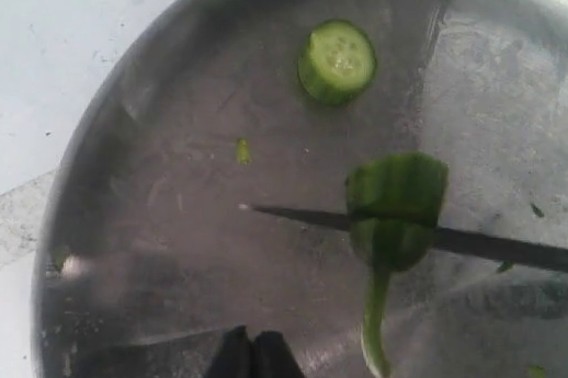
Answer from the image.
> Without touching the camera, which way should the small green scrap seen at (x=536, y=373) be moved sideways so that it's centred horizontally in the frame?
left
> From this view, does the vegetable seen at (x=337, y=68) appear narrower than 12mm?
no
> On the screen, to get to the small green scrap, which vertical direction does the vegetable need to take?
down
